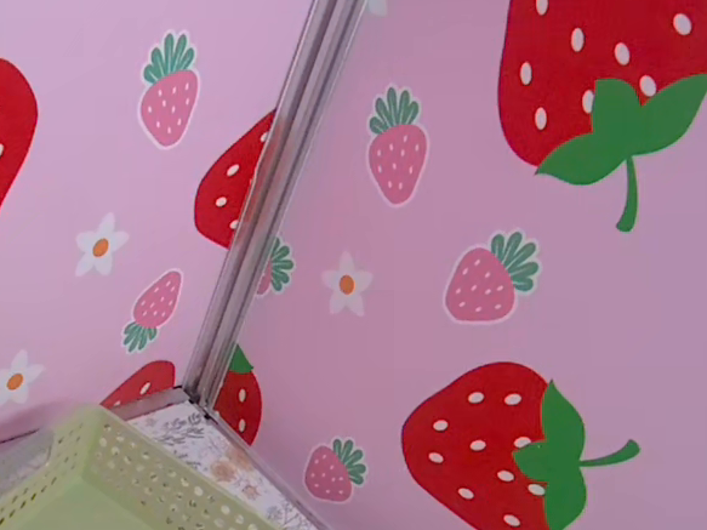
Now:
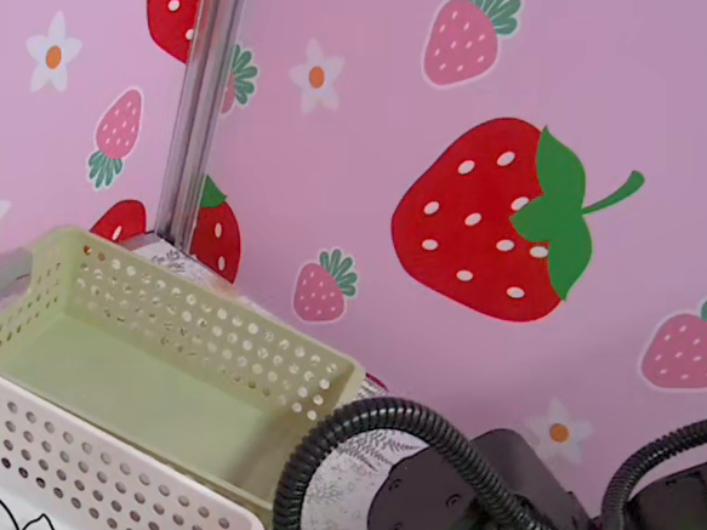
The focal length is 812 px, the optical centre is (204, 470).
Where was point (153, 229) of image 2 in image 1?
[180, 386]
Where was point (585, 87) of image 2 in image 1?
[591, 354]
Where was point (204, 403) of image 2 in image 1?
out of view
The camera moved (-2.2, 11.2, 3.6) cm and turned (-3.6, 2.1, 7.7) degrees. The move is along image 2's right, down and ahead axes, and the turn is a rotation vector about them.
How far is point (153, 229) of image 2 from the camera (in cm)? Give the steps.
In image 1: (180, 386)
Lens distortion: small, but non-square pixels can throw off triangulation
Depth by eye ≈ 96.8 cm
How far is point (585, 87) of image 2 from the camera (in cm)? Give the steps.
In image 1: (591, 354)
Lens distortion: small, but non-square pixels can throw off triangulation
Depth by eye ≈ 65.4 cm
